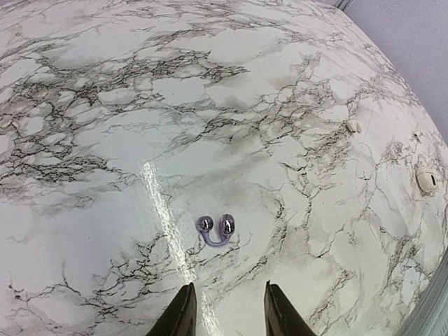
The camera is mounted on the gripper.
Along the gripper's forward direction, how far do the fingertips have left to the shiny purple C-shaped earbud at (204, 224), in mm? 84 millimetres
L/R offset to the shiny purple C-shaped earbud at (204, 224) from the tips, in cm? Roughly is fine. left: 2 centimetres
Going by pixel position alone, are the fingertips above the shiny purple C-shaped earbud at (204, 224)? no
